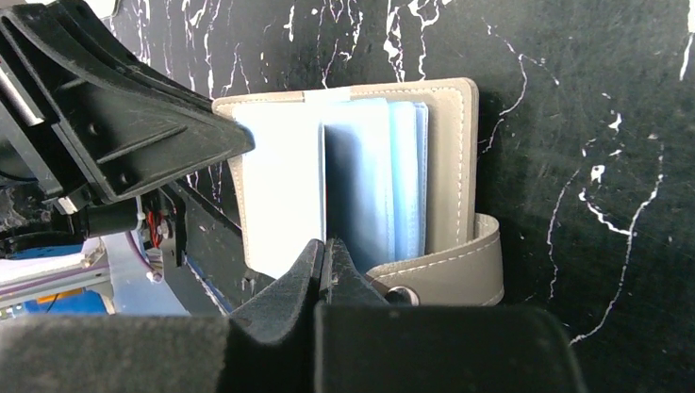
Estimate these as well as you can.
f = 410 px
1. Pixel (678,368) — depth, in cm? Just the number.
10.1
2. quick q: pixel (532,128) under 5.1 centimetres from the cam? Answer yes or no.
No.
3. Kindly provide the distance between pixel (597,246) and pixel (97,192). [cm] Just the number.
21.4
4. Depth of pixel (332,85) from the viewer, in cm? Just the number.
18.4
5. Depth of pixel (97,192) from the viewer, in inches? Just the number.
7.9
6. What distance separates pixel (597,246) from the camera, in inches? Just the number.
4.4
